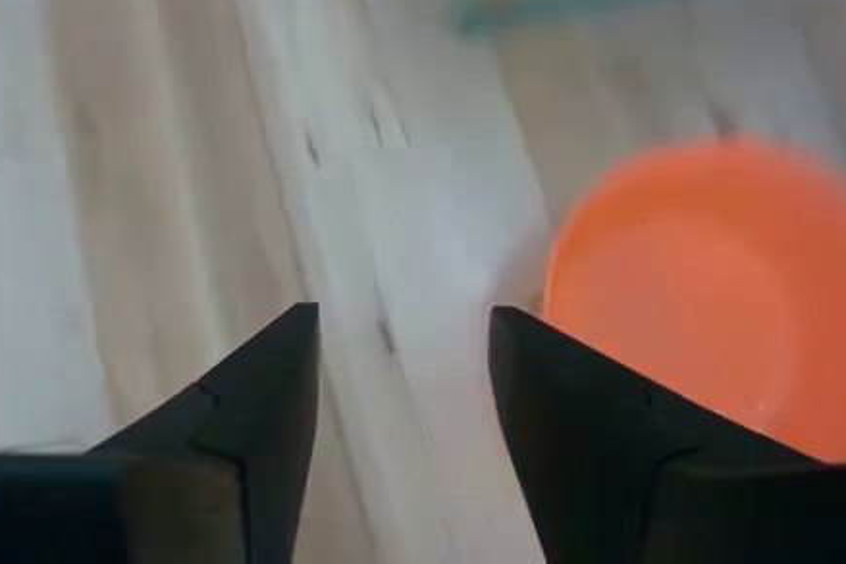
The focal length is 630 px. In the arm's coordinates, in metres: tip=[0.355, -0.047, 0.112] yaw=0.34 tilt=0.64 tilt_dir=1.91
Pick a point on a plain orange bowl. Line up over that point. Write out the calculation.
Plain orange bowl: pixel (742, 305)
Where the gripper would land: (383, 366)
Gap right in the image: about 0.132 m
Gap up in the image: about 0.023 m
Image right, in the arm's axes = (cos(yaw), sin(yaw)) = (cos(0.34), sin(0.34)) = (0.943, 0.333)
Image up, in the arm's axes = (-sin(yaw), cos(yaw)) = (-0.333, 0.943)
Move = gap right * image right + gap up * image up = 0.132 * (0.943, 0.333) + 0.023 * (-0.333, 0.943) = (0.117, 0.066) m
Goal = tip + move = (0.355, -0.047) + (0.117, 0.066) = (0.472, 0.019) m
Length of the move = sqrt(0.117^2 + 0.066^2) = 0.134 m
Lined up to begin with (within 0.02 m)? 0.134 >= 0.02, so no
